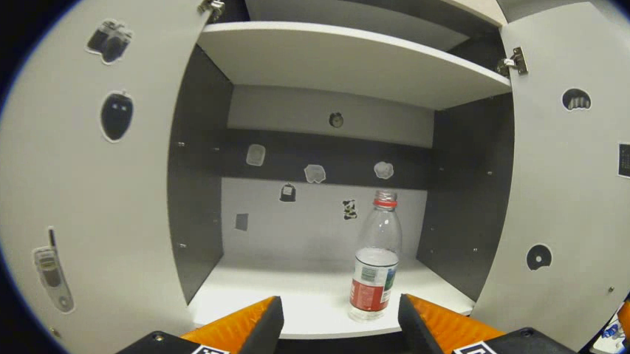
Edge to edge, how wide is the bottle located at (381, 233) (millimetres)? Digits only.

58

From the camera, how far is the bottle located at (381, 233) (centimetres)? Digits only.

29.1

